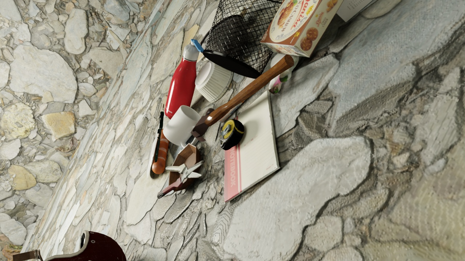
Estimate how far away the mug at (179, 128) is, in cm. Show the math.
Opposite edges: (190, 107), (171, 142)
Physical size ≈ 11.2 cm
Size in pixels = √((190 − 171)² + (142 − 107)²) = 40 px
Focal length ≈ 330 px
Depth = focal length × physical size ÷ size in pixels = 330 × 11.2 ÷ 40 = 92.4 cm
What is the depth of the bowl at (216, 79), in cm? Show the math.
Opposite edges: (224, 68), (207, 100)
Physical size ≈ 10.2 cm
Size in pixels = √((224 − 207)² + (100 − 68)²) = 36 px
Depth = focal length × physical size ÷ size in pixels = 330 × 10.2 ÷ 36 = 93.5 cm
